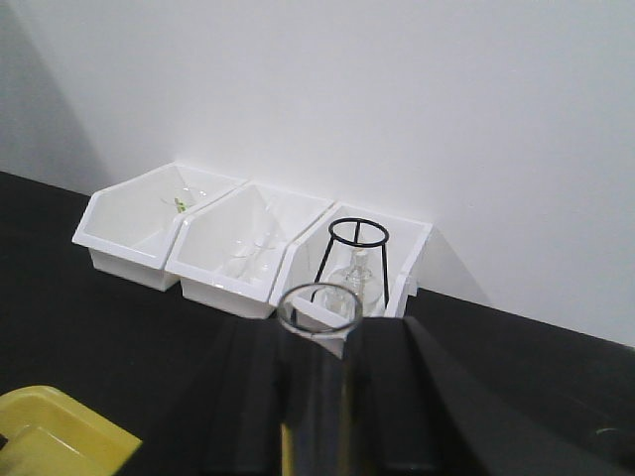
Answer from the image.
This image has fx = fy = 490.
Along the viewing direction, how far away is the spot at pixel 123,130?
91.2cm

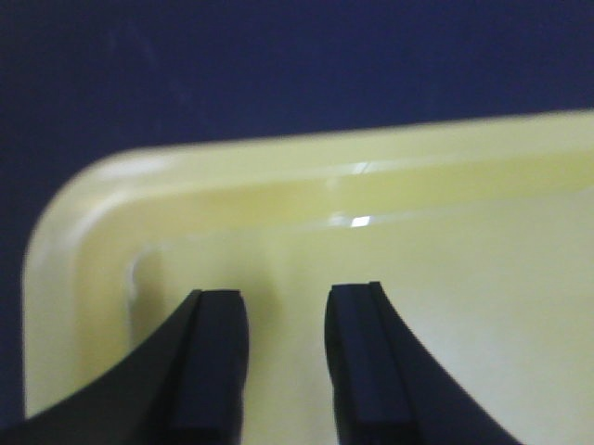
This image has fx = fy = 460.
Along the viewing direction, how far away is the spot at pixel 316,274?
18.3cm

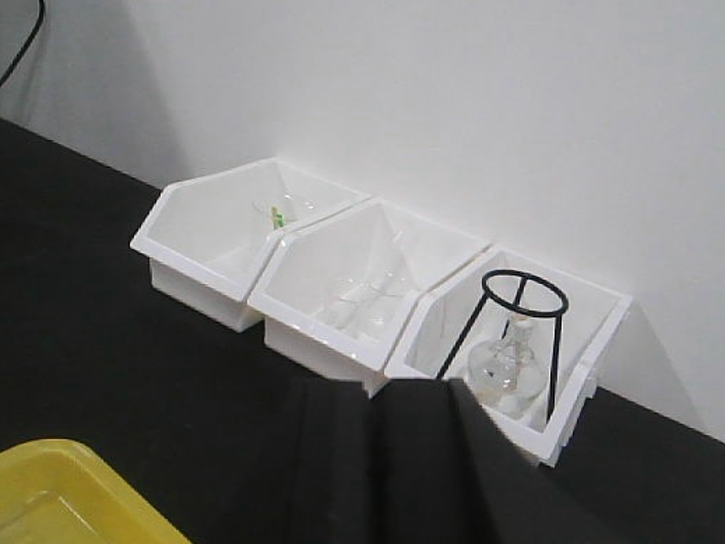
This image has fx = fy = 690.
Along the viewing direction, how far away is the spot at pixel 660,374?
73.2cm

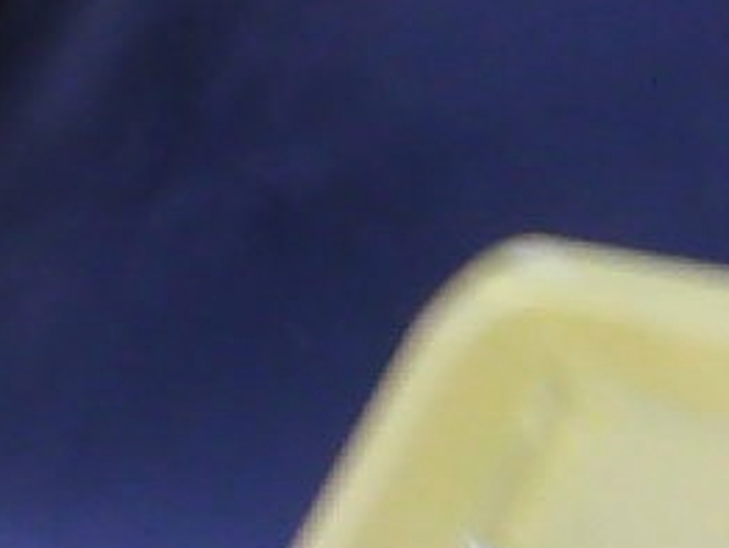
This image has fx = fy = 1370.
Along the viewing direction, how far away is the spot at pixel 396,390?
36.1cm

